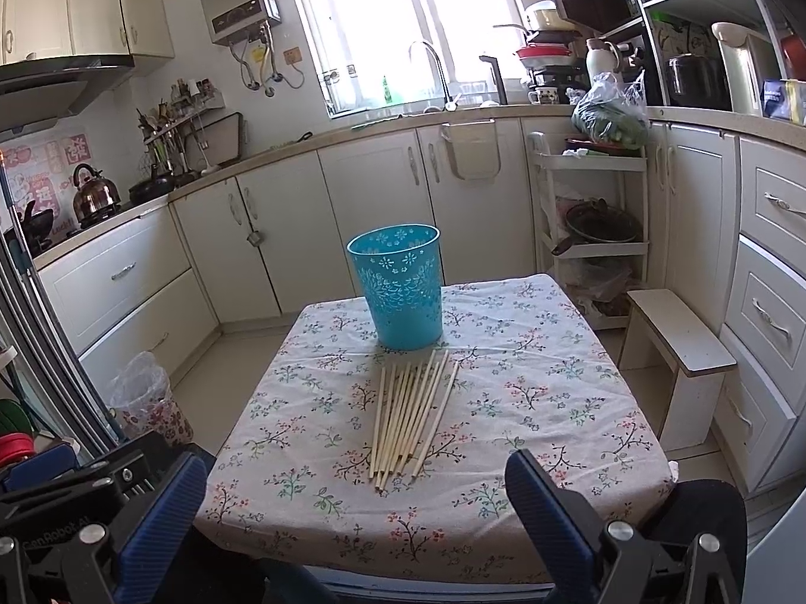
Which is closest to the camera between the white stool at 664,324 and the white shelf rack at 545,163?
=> the white stool
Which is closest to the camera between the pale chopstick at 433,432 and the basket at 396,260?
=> the pale chopstick
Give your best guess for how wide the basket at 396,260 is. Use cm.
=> 10.7 centimeters
